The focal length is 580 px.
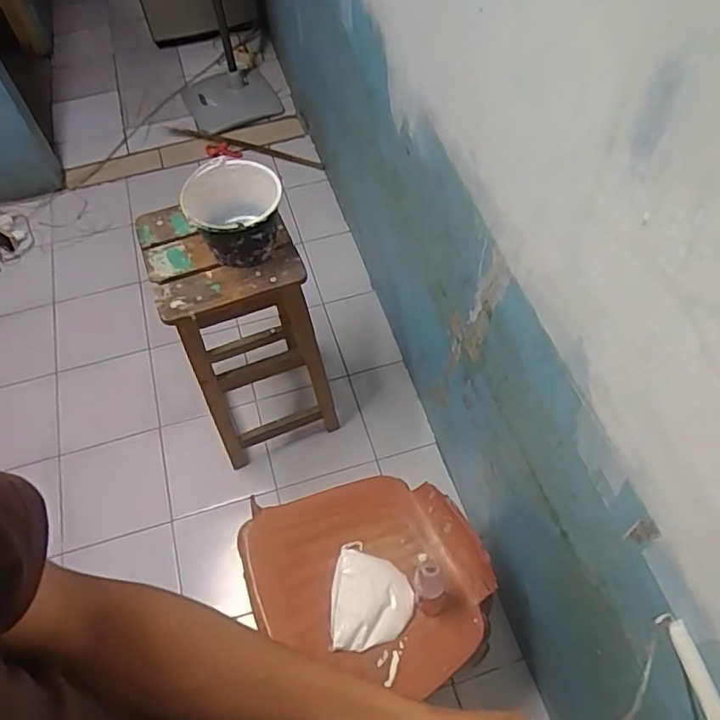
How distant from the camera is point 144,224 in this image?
122.0 cm

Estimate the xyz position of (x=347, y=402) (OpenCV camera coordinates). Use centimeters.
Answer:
(-3.8, 13.3, 179.0)

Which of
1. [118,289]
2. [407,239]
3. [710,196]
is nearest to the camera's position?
[710,196]

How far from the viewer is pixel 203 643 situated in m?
0.399

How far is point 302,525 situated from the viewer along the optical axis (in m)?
1.175

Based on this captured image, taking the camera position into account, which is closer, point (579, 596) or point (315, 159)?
point (579, 596)

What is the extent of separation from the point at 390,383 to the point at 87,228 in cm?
130.2

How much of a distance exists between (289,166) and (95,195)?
771 mm

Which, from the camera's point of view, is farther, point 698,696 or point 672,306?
point 698,696

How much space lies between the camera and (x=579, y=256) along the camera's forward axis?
736 mm

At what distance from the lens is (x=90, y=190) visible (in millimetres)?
2278

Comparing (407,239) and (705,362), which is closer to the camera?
(705,362)

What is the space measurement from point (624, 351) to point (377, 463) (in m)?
1.108

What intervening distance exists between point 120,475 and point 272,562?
78.3 centimetres

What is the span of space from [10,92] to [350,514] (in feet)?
5.880

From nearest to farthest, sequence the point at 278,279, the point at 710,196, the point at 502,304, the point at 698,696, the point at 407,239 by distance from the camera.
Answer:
the point at 710,196, the point at 698,696, the point at 502,304, the point at 278,279, the point at 407,239

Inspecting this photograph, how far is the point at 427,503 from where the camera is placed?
3.929 ft

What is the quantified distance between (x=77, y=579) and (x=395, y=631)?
79.5 cm

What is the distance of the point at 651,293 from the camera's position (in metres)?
0.604

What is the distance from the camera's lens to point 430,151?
121.3 cm

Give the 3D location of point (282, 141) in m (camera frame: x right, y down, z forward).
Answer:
(-0.337, -0.948, 2.502)

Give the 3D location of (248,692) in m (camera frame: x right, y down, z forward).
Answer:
(-0.077, 0.228, 0.396)

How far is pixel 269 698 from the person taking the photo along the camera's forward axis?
398mm
